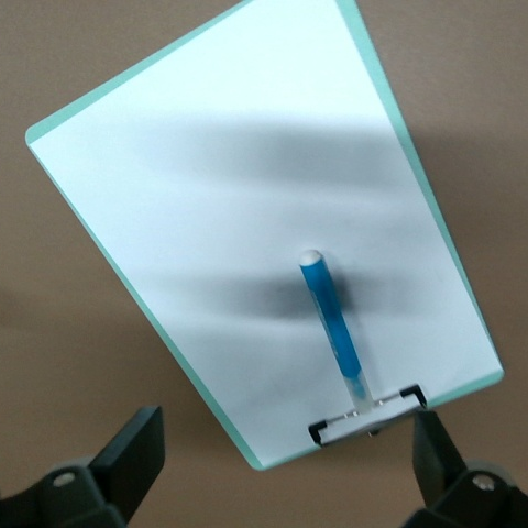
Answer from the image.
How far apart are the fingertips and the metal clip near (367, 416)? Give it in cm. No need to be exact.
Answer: 19 cm
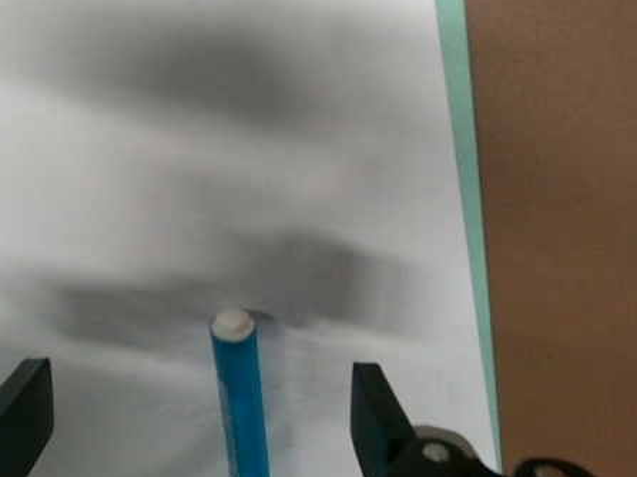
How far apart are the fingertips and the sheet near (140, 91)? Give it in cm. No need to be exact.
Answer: 9 cm
